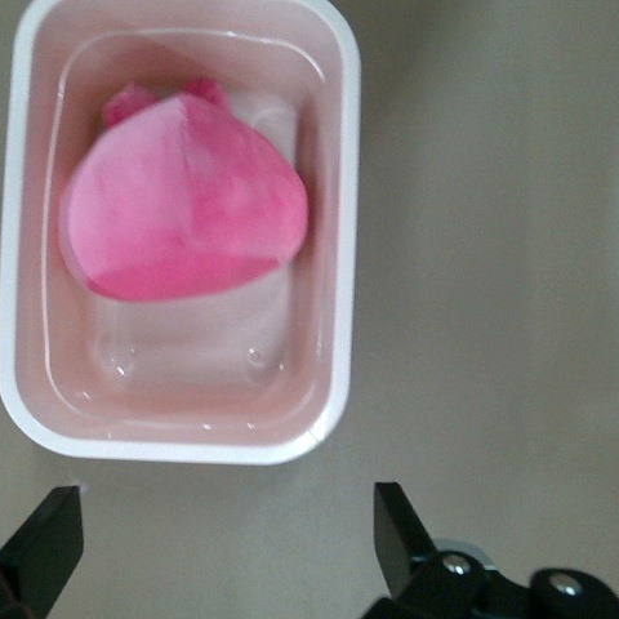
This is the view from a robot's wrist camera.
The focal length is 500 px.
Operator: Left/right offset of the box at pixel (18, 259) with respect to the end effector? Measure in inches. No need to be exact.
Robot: 6 in left
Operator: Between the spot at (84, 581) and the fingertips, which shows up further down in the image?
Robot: the spot at (84, 581)
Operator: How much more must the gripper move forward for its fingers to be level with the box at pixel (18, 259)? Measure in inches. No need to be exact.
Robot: 7 in
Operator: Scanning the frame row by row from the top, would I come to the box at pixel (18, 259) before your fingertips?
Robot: yes
